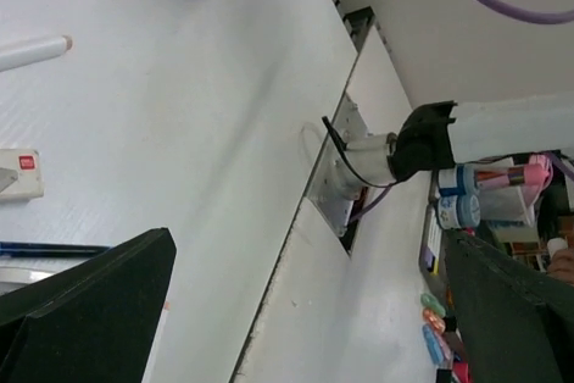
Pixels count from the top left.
Which edge of the photo, right or left, is the white pen at 0,61 farther from? Answer: right
Suppose the planner flips the frame vertically. Which side, left or right, holds the white pen at 0,61? Answer: left
